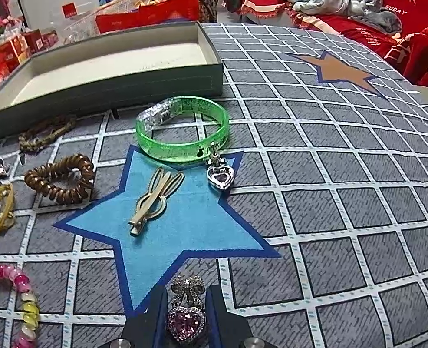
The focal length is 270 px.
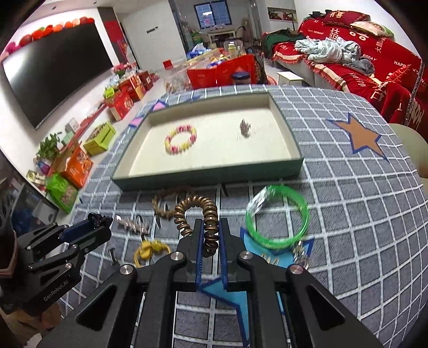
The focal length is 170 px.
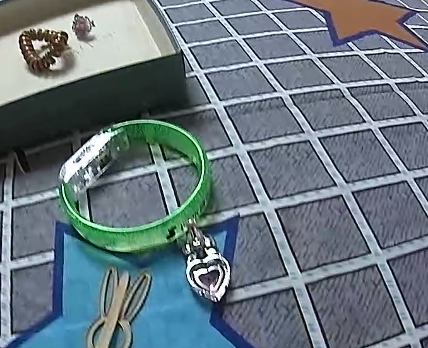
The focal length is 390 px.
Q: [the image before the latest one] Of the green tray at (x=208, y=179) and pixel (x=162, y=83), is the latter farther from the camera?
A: yes
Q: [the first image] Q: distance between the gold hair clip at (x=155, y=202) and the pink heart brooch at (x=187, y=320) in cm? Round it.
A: approx. 8 centimeters
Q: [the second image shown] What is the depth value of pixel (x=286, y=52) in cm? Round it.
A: approx. 135 centimeters
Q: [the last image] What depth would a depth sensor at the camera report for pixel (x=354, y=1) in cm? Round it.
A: approx. 35 centimeters
